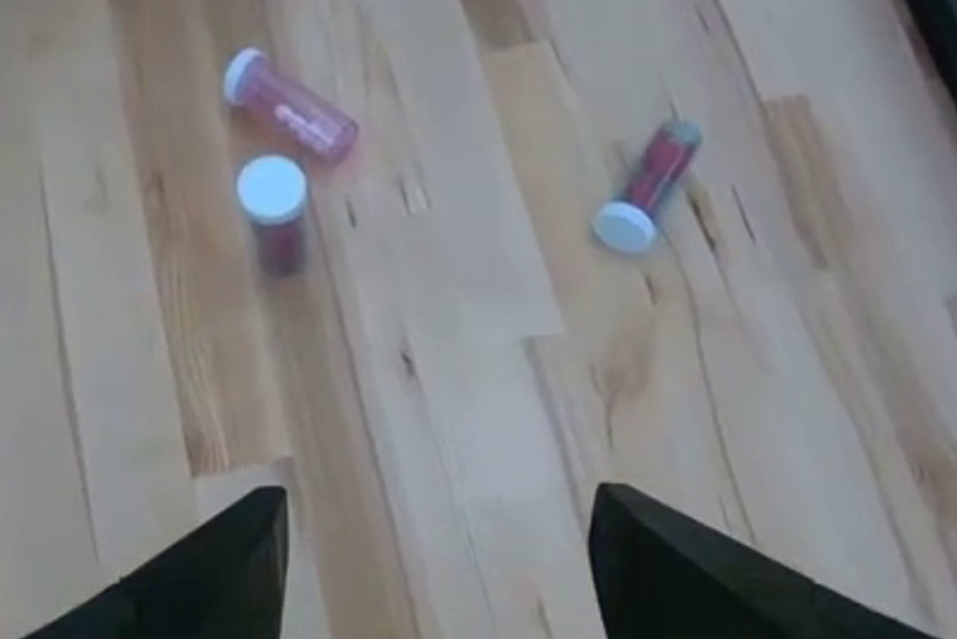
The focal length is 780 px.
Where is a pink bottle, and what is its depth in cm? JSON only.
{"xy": [259, 92], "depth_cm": 35.9}
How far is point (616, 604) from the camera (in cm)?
9.5
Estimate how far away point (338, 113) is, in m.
0.363
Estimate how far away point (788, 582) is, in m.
0.074
